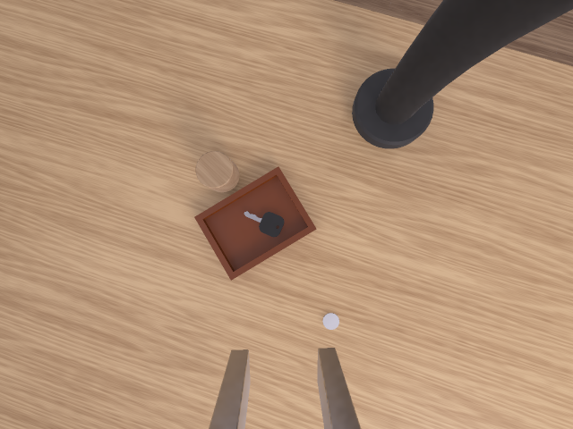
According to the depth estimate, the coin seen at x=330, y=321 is 14.8 inches from the camera.
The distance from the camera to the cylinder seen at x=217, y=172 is 13.8 inches.
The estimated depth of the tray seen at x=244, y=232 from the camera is 15.1 inches.
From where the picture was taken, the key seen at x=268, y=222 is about 14.9 inches away.
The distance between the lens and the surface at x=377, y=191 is 15.0 inches.
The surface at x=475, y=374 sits 14.4 inches from the camera.
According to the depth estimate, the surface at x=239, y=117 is 15.5 inches from the camera.
